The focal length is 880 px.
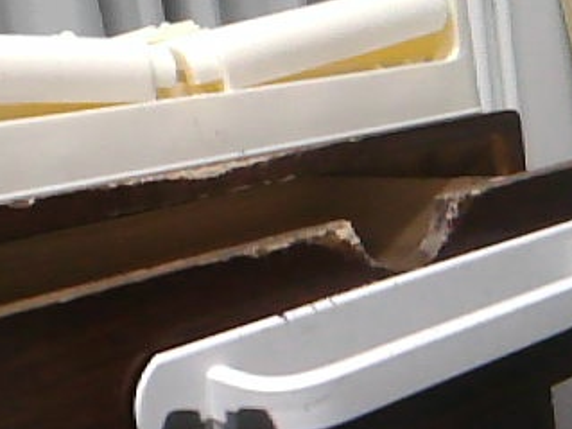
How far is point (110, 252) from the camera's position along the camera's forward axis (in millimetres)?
336

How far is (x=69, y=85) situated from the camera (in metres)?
0.32

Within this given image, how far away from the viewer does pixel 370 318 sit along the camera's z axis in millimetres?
266

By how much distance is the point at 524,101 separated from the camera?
1.30 meters

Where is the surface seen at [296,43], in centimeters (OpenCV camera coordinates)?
(0.4, -7.3, 38.0)

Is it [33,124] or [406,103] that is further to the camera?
[406,103]

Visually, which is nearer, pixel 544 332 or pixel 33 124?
pixel 544 332

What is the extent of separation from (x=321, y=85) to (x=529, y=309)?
15.6cm

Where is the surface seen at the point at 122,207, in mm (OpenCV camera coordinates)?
(-60, -3, 323)

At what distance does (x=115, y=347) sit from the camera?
222 millimetres

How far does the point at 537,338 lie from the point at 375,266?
51 mm

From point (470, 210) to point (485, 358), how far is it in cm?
5.9

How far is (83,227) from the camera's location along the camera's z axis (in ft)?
1.07

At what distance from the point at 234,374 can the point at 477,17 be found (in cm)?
109.4

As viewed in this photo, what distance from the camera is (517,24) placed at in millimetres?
1303

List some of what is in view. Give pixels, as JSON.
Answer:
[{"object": "white handle", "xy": [395, 338]}]

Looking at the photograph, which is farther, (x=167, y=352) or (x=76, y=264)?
(x=76, y=264)

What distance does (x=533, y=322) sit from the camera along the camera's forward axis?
0.876 feet
